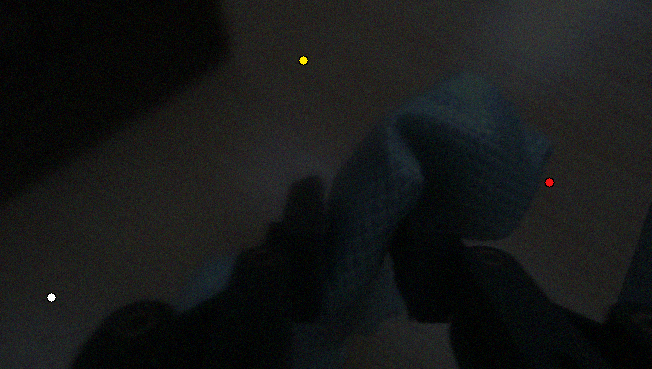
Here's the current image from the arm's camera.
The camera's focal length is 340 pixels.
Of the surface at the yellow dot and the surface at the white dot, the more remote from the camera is the surface at the yellow dot.
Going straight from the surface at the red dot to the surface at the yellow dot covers 175 mm.
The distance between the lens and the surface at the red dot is 203 mm.
